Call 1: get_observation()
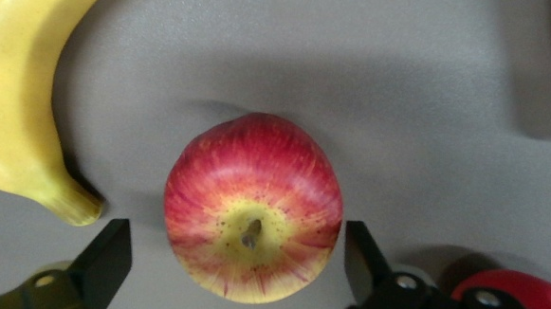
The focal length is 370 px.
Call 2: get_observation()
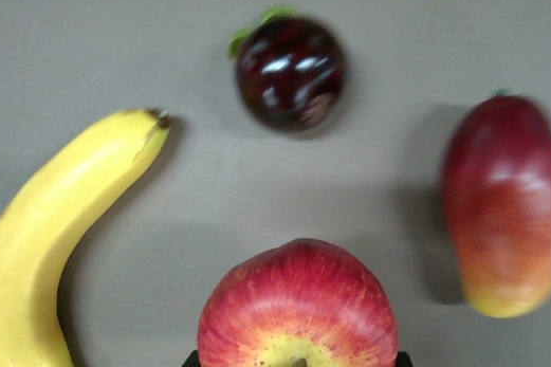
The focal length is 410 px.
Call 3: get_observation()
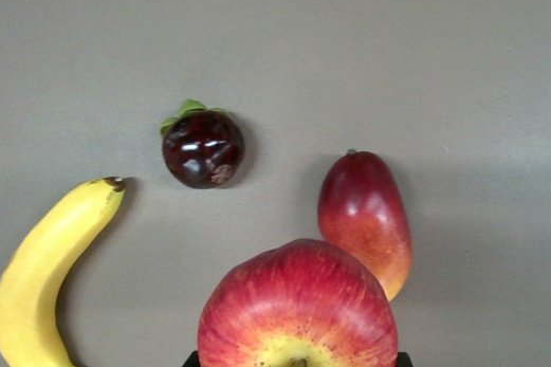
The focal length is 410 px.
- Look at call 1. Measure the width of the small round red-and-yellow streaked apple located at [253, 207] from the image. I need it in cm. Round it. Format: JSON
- {"answer_cm": 7}
